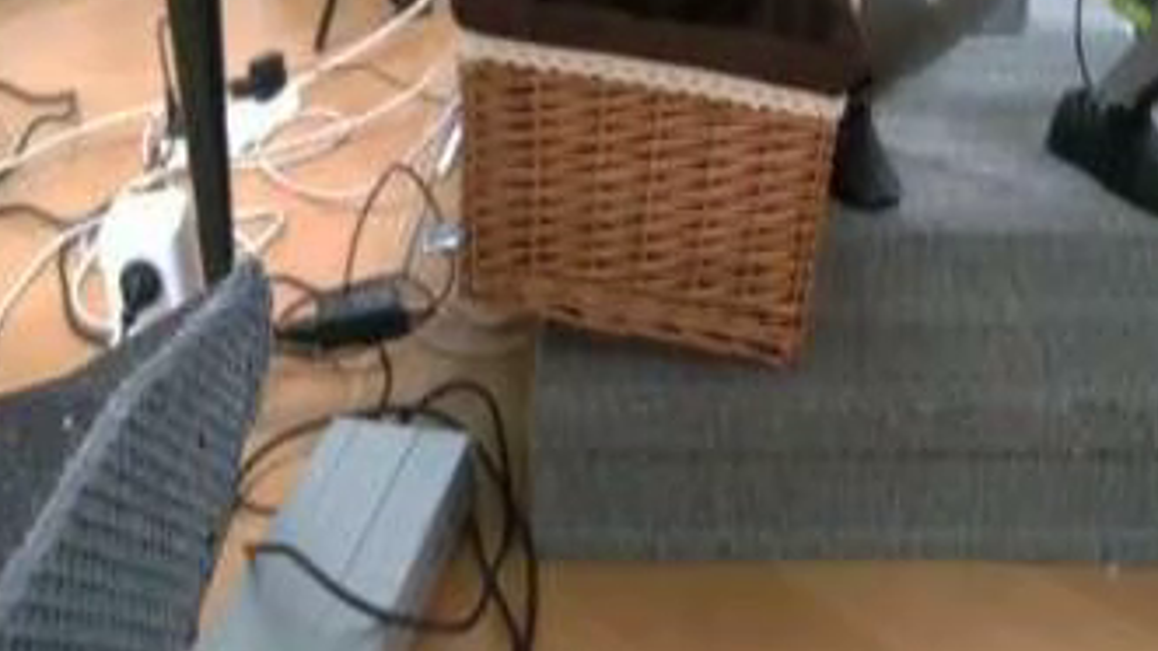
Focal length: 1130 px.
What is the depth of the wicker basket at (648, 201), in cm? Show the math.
Actual size ≈ 28.7 cm
Endpoints: (465, 171), (821, 230)
Apparent size = √((821 - 465)² + (230 - 171)²) = 361 px
Depth = focal length × actual size / apparent size = 1130 × 28.7 / 361 = 89.8 cm
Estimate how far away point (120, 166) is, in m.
1.54
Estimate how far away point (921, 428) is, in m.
0.91
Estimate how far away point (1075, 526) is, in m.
0.93
